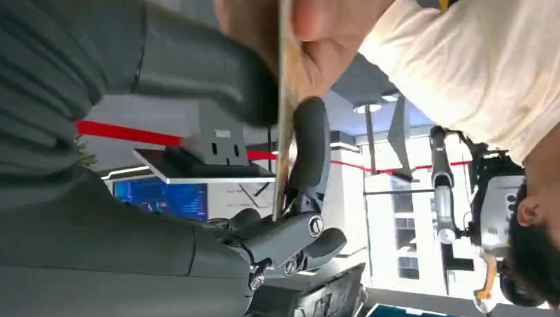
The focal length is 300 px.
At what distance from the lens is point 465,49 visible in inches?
19.43

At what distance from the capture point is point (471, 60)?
19.43 inches

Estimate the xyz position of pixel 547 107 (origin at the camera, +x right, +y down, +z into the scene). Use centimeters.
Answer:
(43.8, -8.4, 48.2)

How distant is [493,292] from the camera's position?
1357 millimetres

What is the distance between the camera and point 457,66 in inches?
19.66

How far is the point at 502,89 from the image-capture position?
489 mm

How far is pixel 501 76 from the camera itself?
0.48 metres

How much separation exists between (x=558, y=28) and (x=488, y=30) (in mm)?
95

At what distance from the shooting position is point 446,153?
5.122 feet

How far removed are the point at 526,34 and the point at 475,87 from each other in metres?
0.10

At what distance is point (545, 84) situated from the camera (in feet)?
1.54

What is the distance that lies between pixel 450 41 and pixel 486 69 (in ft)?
0.24

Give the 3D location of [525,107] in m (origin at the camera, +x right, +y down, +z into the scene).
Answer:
(0.407, -0.085, 0.490)

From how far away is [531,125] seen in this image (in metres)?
0.50

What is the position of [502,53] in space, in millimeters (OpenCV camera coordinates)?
(356, -168, 475)
